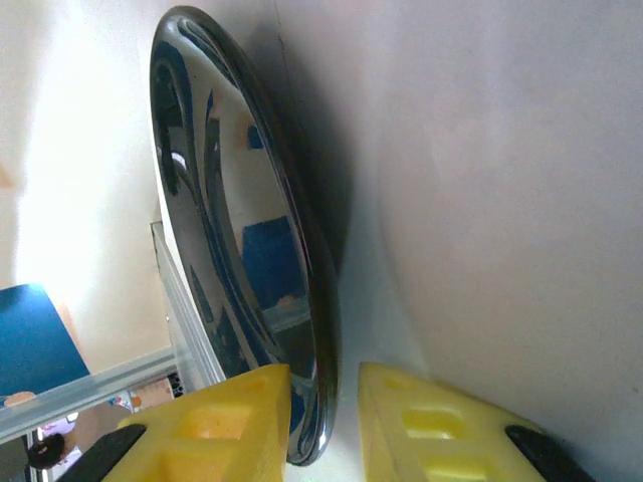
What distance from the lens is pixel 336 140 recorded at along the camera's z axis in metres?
0.085

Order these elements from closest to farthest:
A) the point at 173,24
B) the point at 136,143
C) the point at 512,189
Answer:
the point at 512,189, the point at 173,24, the point at 136,143

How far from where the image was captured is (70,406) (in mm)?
549

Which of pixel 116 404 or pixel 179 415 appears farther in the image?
pixel 116 404

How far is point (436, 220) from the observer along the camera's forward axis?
6.7 centimetres

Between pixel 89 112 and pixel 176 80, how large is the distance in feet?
0.842

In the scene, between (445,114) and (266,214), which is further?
(266,214)

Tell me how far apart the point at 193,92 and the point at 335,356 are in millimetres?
93

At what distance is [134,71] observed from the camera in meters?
0.326

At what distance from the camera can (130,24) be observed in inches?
11.87

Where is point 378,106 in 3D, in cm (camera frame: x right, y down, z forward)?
(1.1, -2.4, 7.1)

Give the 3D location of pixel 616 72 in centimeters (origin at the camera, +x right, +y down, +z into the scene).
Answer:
(3.0, -1.7, 4.0)

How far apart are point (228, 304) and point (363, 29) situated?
12.2 cm

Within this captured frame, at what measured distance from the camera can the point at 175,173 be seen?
16.9cm

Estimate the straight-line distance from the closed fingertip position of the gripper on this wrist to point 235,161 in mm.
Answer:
71

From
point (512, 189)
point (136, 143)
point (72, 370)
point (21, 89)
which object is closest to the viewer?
point (512, 189)

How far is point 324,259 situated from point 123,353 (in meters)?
0.622

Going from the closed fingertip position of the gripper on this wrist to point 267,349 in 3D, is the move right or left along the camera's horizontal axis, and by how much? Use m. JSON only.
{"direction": "left", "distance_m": 0.020}

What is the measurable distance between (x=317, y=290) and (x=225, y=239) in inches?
3.21

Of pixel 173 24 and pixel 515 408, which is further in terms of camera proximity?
pixel 173 24

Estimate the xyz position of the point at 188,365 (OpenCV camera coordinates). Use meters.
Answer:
(-0.159, 0.150, 0.477)

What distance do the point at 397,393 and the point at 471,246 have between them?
0.105 ft

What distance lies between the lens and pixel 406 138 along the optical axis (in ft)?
0.222

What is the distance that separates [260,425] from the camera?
2.51 inches

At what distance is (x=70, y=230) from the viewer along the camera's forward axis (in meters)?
0.401

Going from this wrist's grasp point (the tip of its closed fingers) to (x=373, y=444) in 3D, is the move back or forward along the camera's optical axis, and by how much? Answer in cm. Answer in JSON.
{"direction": "back", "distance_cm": 2.3}

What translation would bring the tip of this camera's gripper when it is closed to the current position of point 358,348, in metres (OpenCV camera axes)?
(0.009, -0.005, 0.009)
